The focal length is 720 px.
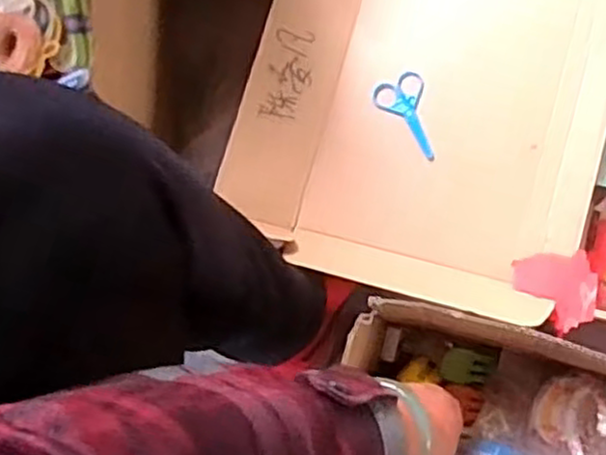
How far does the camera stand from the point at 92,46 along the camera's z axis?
0.669 metres

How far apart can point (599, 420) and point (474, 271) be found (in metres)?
0.171

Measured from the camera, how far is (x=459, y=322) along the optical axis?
0.502 metres

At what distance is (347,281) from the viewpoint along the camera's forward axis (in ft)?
2.180

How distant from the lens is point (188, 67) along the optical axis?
81.5cm

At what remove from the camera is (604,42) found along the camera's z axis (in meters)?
0.644

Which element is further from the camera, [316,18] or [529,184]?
[316,18]

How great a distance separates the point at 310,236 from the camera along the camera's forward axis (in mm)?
660

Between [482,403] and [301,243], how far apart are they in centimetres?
21.5

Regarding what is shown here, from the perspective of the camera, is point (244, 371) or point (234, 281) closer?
point (244, 371)

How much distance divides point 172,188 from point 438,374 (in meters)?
0.349

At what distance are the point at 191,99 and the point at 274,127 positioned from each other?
144 mm

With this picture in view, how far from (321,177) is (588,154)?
0.824 feet

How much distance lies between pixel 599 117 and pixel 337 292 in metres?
0.295

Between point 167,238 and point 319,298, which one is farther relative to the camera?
point 319,298

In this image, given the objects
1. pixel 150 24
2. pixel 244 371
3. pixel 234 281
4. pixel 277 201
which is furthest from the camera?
pixel 150 24

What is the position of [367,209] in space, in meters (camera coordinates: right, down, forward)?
(0.060, -0.017, 0.673)

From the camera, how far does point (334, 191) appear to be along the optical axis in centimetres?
68.4

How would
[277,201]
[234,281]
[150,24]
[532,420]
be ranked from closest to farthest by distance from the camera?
[234,281], [532,420], [277,201], [150,24]

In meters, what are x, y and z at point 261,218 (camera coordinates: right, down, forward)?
(-0.035, -0.008, 0.683)

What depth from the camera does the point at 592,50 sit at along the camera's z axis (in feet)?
2.122

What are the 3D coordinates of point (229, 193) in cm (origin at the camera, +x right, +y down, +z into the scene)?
(-6.3, -3.1, 68.8)

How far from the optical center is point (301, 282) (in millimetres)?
610
